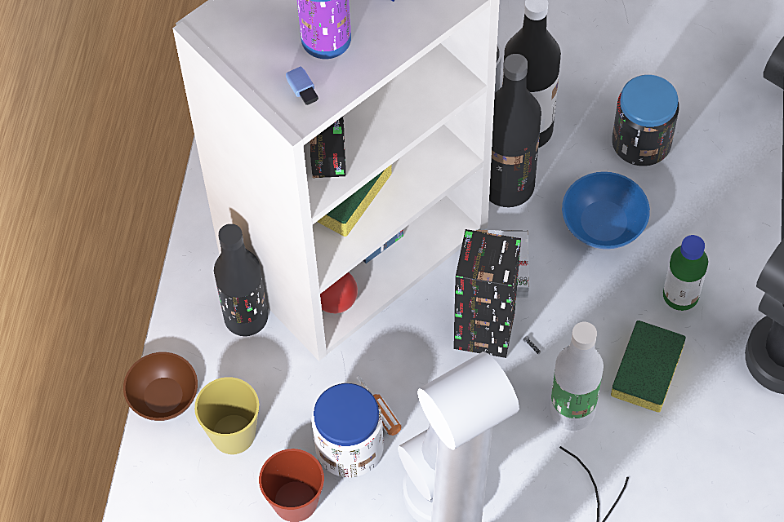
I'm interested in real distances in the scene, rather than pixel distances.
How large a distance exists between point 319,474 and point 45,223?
0.509m

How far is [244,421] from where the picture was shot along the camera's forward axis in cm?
254.2

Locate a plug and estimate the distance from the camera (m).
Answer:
(302, 85), 2.125 m

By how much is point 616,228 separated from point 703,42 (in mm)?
344

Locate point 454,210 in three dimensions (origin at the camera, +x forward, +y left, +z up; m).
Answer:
(2.675, -0.087, 0.070)

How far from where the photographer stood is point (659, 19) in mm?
2837

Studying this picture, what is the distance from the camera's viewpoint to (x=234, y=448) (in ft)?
8.188

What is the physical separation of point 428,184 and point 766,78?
555mm

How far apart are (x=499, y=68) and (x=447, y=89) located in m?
0.399

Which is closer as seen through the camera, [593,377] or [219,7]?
[219,7]

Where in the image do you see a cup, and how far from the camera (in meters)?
(228, 413), 2.542 meters

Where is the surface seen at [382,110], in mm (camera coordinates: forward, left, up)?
(2332, 11, 182)

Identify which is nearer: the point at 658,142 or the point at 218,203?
the point at 218,203

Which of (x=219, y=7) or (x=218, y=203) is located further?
(x=218, y=203)

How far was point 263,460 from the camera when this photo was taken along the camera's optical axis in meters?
2.519

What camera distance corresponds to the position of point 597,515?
2472 mm

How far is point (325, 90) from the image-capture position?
84.06 inches

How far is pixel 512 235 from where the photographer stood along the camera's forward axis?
2.636m

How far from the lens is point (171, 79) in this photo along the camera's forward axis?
323.8cm
